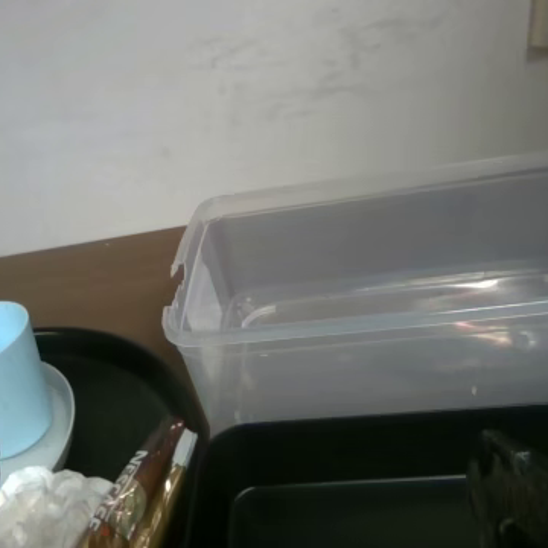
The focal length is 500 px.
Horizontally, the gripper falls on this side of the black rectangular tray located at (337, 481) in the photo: left
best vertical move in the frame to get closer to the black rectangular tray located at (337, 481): down
